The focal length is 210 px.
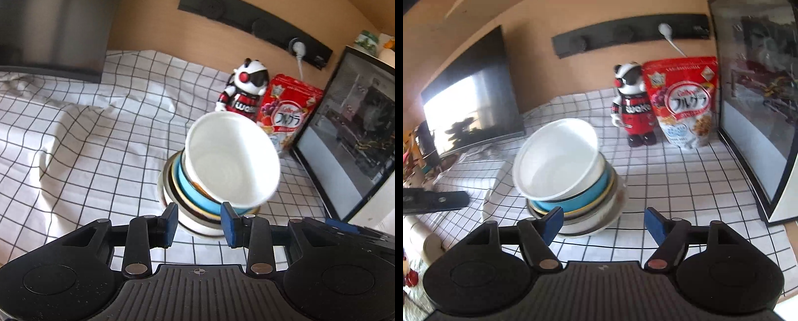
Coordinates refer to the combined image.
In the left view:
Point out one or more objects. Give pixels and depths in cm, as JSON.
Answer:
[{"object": "checked cloth", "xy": [70, 149], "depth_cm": 38.7}, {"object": "blue bowl", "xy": [195, 195], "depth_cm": 28.9}, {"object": "red cereal bag", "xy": [286, 115], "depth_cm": 57.5}, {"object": "white bowl", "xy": [229, 161], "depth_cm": 33.6}, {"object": "dark monitor", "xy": [369, 138], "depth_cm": 39.4}, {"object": "robot figurine", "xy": [245, 89], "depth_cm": 51.7}]

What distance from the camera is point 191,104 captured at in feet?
2.003

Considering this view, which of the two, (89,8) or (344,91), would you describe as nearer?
(89,8)

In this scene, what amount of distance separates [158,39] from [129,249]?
0.589 m

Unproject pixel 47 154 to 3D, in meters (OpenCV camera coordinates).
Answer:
(-0.292, -0.008, 0.338)

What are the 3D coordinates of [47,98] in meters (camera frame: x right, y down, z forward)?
(-0.428, -0.172, 0.477)

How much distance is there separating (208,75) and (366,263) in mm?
622

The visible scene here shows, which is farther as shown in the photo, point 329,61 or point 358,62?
point 329,61

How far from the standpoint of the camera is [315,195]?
1.839ft

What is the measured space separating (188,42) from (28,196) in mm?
543

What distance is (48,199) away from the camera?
28.7cm

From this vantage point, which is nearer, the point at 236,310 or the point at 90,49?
the point at 236,310

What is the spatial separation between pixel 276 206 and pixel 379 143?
0.301 metres

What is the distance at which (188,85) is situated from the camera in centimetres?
61.0

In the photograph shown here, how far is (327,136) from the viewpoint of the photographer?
0.543 metres

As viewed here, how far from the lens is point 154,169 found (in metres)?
0.441

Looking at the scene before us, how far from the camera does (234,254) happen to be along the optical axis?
34.4cm

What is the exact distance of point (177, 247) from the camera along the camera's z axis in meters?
0.323
